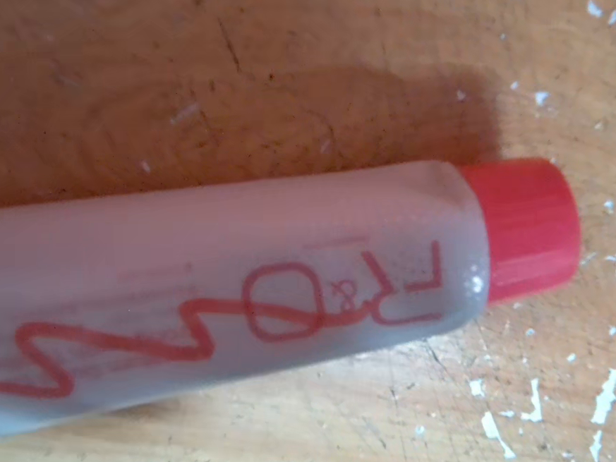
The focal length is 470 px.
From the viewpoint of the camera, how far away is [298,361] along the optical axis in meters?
0.089

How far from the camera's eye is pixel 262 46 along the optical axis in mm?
91

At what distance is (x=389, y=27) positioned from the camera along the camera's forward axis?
0.309 feet

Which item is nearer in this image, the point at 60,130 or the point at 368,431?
the point at 60,130

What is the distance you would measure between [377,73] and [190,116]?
0.038m

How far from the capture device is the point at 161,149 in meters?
0.094

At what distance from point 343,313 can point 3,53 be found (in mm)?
70

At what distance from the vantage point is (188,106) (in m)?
0.093

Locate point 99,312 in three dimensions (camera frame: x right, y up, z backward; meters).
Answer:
(-0.032, -0.012, -0.077)

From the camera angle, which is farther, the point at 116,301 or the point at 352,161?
the point at 352,161

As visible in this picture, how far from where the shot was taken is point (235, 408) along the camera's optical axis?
0.374 feet

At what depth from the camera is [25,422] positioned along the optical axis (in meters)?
0.083

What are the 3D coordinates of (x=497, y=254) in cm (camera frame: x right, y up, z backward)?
(3.6, -0.4, -8.6)

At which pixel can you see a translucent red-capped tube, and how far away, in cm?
[86, 322], 7.7 cm

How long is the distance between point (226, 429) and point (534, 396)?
90 millimetres

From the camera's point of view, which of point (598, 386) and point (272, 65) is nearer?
point (272, 65)

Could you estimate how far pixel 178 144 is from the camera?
0.094 metres
